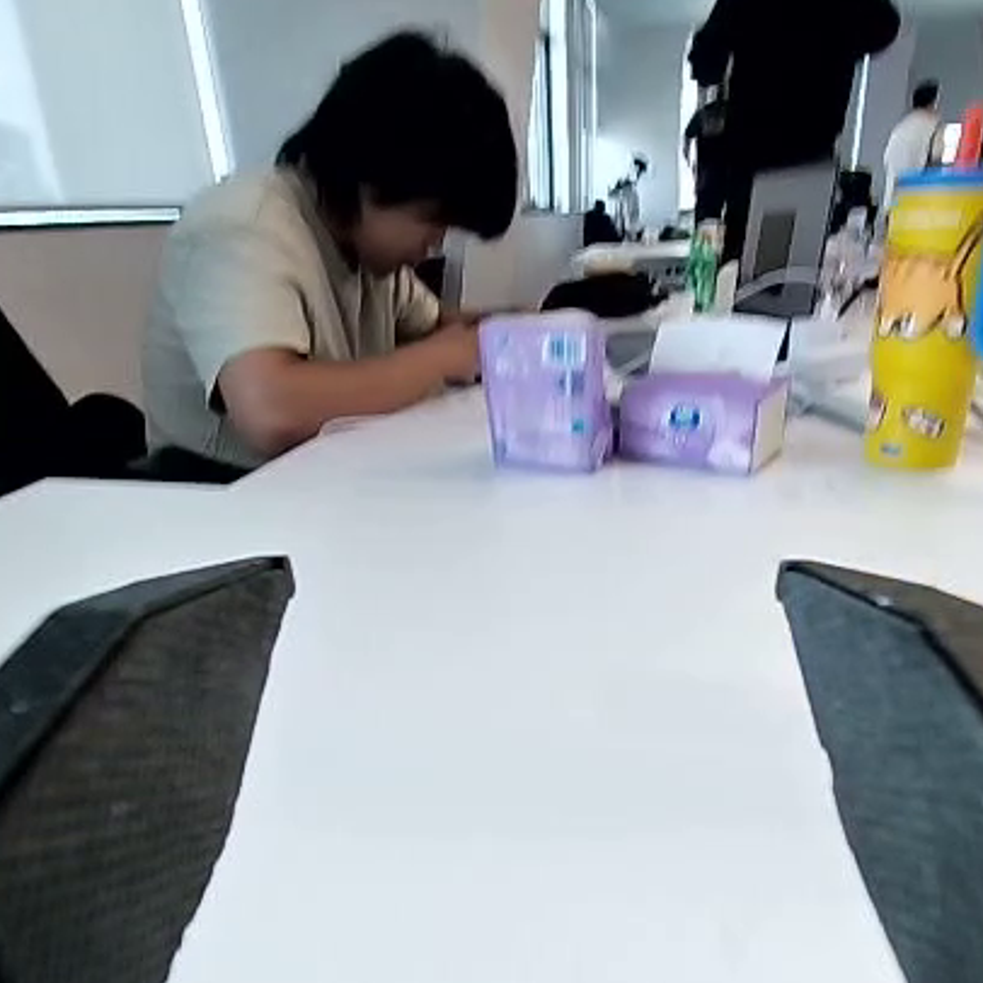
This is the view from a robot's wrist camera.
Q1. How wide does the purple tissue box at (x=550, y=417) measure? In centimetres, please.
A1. Roughly 9.7 cm

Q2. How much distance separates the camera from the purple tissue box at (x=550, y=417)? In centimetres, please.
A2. Roughly 60.1 cm

